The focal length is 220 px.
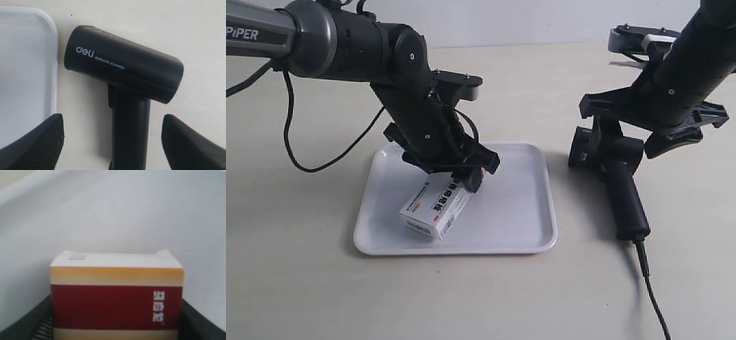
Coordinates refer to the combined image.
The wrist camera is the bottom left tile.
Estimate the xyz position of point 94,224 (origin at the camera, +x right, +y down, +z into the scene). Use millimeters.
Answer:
(-11, -18, 130)

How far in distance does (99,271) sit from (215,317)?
10.4 cm

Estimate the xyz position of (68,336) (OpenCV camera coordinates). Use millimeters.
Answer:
(-19, 35, 96)

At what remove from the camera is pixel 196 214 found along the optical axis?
0.14 meters

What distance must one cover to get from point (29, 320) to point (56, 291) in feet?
0.05

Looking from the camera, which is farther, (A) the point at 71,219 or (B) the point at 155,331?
(A) the point at 71,219

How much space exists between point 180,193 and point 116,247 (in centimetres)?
5.2

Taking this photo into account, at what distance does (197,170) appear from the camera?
0.442ft

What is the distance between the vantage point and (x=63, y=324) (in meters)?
0.10

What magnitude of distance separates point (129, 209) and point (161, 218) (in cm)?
2.1

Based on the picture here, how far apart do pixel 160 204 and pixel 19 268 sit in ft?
0.30

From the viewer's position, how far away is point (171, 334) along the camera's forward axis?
95mm

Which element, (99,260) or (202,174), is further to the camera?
(202,174)

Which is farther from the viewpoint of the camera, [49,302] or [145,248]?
[145,248]

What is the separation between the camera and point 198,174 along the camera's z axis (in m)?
0.14

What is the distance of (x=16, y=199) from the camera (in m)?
0.12

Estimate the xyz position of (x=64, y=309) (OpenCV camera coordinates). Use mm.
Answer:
(-20, 23, 93)

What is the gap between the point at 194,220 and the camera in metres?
0.14

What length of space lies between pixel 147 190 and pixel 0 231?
8.8 cm

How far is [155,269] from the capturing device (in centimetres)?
8.9

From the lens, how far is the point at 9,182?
0.396 feet
